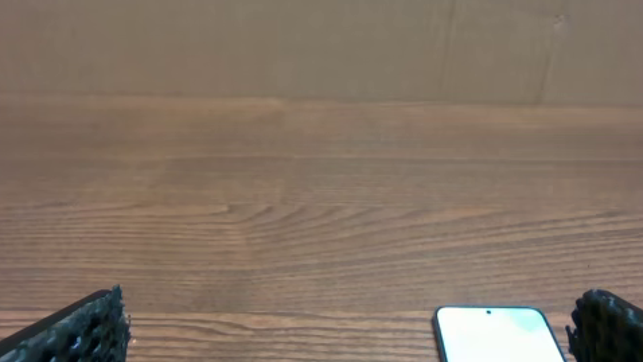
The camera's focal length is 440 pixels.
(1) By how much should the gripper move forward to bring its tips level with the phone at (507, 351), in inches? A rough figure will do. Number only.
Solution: 5
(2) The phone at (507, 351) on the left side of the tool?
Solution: No
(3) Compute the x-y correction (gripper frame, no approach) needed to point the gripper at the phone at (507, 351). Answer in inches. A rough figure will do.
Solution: 4 to the right, 6 down
